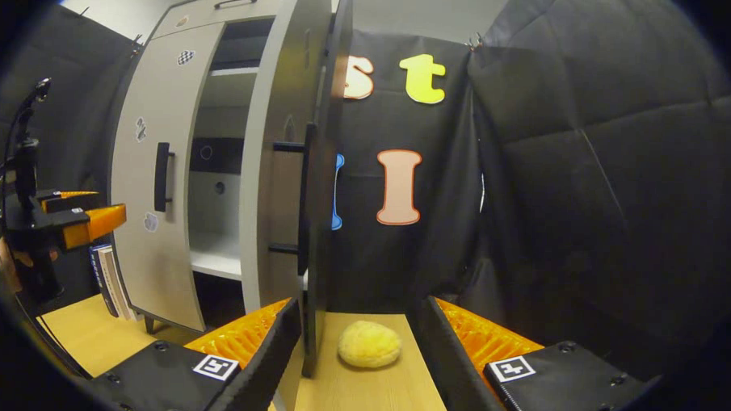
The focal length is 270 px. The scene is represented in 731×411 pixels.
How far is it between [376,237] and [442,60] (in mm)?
258

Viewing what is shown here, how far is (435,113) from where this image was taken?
27.1cm

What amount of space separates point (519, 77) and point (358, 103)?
17.0 cm

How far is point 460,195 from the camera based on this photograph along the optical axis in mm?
275

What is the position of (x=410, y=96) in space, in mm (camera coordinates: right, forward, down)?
(52, 266, -140)

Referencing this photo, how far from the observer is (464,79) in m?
0.27

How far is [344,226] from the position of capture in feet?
0.91

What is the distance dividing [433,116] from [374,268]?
20.7 cm

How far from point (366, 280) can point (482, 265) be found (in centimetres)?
13.4

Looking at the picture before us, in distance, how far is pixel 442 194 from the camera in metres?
0.28

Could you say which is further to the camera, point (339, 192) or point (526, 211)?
point (339, 192)

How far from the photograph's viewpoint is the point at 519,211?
192mm

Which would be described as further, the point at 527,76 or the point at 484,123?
the point at 484,123

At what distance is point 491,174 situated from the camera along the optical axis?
0.24 metres

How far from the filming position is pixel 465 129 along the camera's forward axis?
271 mm

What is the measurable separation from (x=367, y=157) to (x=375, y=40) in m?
0.17

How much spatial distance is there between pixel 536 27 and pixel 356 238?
0.29m

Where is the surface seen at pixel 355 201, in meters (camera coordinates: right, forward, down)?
(-0.010, 0.274, -0.005)

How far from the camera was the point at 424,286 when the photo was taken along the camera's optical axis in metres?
0.29

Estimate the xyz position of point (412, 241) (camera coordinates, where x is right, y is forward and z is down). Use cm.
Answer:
(5.3, 28.7, 4.7)

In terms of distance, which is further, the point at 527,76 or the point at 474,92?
the point at 474,92
